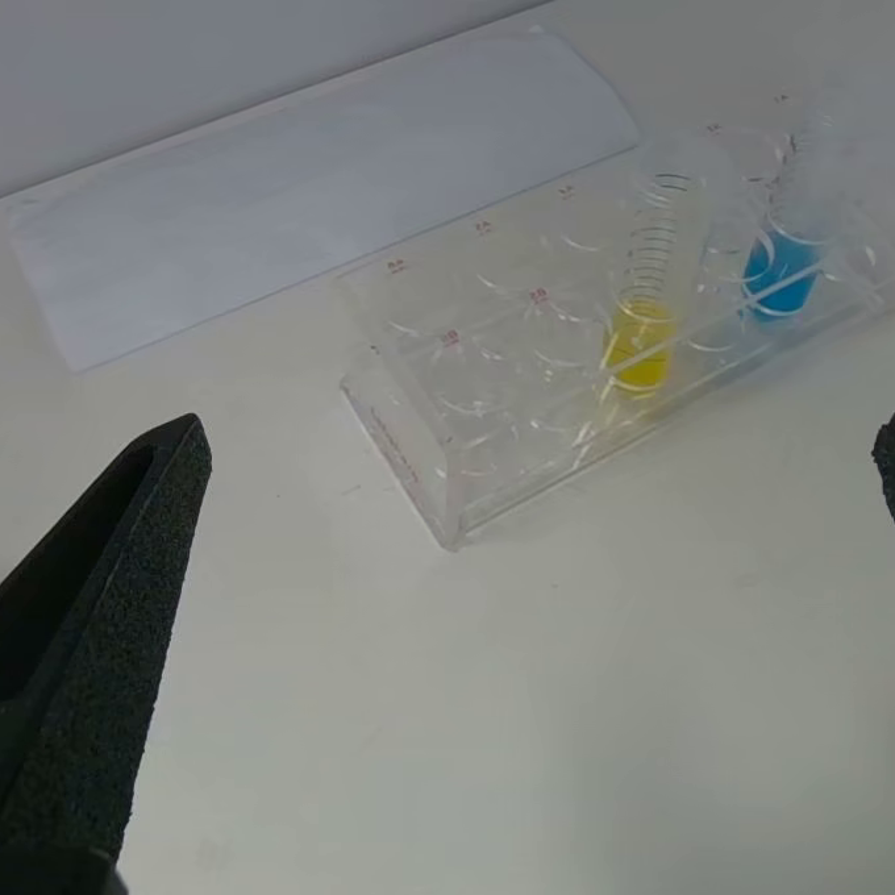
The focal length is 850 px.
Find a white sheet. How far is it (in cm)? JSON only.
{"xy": [238, 212], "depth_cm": 39.9}
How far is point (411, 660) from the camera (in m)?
0.311
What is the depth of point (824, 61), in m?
0.474
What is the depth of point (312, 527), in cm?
33.1
